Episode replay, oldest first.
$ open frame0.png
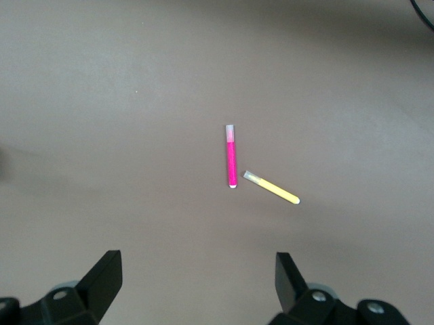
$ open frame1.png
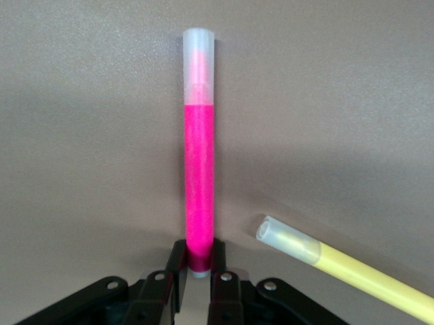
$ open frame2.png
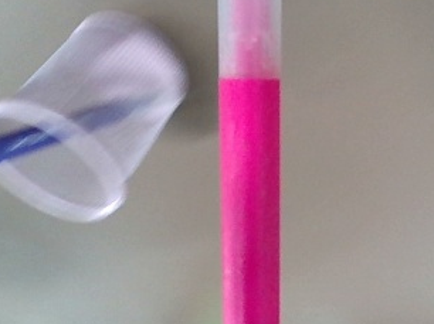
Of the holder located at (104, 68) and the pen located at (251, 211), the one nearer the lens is the pen.
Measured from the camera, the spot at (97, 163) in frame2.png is 32 cm away.
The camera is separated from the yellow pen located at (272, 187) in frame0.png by 56 cm.
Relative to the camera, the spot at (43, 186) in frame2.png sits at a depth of 36 cm.
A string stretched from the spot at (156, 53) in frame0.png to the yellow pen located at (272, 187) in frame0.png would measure 37 cm.
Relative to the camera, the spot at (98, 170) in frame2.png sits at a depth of 32 cm.
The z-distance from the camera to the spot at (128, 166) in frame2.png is 33 cm.
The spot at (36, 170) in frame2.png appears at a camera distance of 36 cm.
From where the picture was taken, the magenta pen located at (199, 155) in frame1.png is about 13 cm away.
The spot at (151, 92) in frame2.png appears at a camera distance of 34 cm.
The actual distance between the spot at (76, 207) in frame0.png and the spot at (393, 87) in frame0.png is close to 72 cm.
